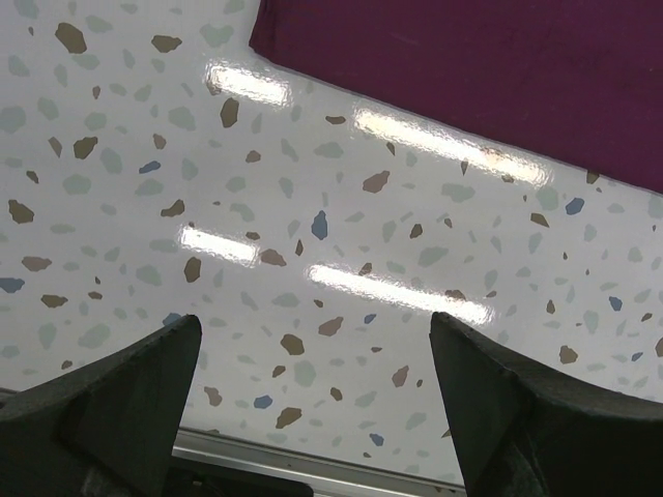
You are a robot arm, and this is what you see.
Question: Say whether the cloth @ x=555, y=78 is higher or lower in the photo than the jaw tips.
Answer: higher

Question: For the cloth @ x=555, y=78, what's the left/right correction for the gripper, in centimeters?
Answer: right: 16.6 cm

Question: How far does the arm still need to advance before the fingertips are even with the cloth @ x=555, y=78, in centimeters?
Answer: about 20.3 cm

